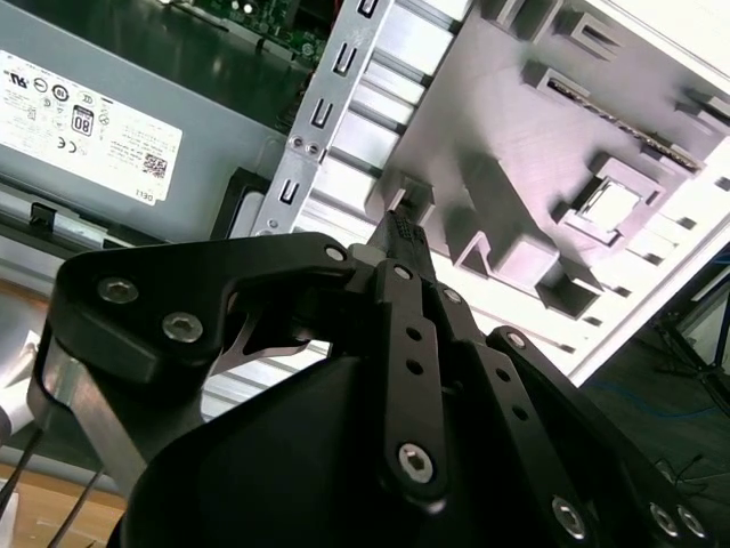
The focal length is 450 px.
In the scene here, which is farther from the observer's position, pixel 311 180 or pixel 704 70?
pixel 704 70

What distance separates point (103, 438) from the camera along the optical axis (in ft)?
0.24

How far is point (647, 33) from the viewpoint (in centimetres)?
30.4

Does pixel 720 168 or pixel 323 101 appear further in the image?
pixel 720 168

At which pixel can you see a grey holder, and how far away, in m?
(537, 137), 0.345 m

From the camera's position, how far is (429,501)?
6.0cm

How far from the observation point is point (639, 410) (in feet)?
5.58

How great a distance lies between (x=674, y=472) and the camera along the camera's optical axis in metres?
1.90

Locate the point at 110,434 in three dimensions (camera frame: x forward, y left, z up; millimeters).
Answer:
(71, 40, -26)

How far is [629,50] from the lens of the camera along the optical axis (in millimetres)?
310

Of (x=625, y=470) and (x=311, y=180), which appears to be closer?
(x=625, y=470)

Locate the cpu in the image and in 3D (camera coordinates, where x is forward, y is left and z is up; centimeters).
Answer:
(611, 204), at (35.8, -19.8, 5.3)

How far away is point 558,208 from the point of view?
0.38 metres

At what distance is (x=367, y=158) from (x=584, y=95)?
16.2 centimetres

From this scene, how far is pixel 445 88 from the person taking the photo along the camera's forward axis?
1.083ft

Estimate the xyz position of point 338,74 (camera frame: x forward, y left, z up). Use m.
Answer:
(0.171, 0.010, 0.075)

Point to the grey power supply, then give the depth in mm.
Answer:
(114, 127), 199 mm

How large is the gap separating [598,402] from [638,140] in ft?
5.28

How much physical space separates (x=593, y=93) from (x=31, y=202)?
1.174 ft

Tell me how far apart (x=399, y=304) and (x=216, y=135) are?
137mm
